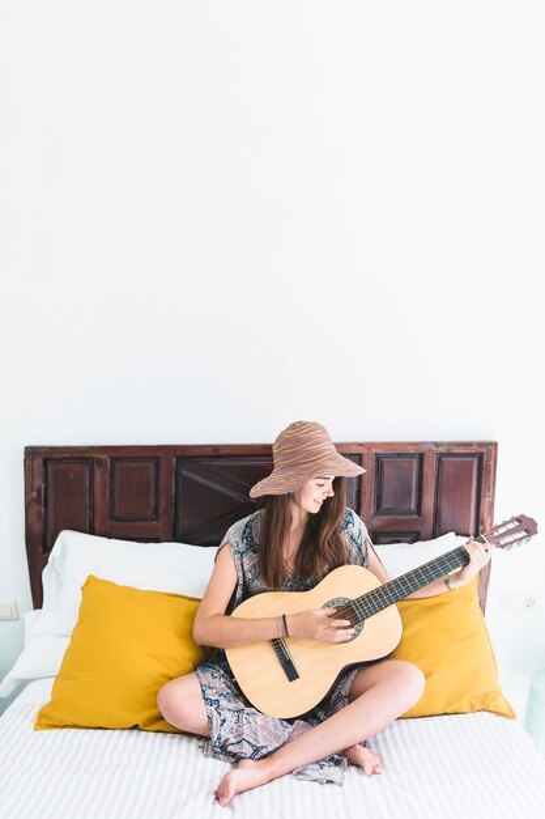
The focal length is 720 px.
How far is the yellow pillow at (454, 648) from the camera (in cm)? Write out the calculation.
Edge pixels: (475, 578), (475, 712)
Real span ≈ 32.4 cm
Span in the image = 712 − 578 = 134 px
Distance = focal length × real span ÷ span in the image = 720 × 32.4 ÷ 134 = 174.1 cm
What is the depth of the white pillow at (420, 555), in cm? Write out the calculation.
Edge pixels: (377, 554), (468, 538)
Real span ≈ 26.1 cm
Span in the image = √((468 − 377)² + (554 − 538)²) = 92 px
Distance = focal length × real span ÷ span in the image = 720 × 26.1 ÷ 92 = 204.3 cm
